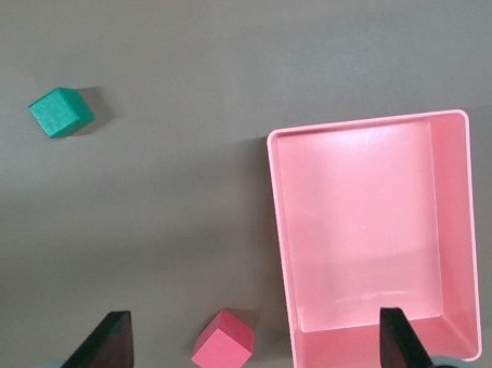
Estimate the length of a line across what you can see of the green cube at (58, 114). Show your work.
Actual size ≈ 6.4 cm
Edge pixels: (41, 126), (83, 98)
Apparent size = √((83 − 41)² + (126 − 98)²) = 50 px
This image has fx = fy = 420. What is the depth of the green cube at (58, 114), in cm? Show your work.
Distance from the camera = focal length × actual size ÷ apparent size = 420 × 6.4 ÷ 50 = 53.8 cm
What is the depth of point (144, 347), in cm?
62.7
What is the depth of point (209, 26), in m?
0.574
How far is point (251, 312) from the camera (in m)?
0.623
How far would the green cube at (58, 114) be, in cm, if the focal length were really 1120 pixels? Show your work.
Distance from the camera = focal length × actual size ÷ apparent size = 1120 × 6.4 ÷ 50 = 143.4 cm
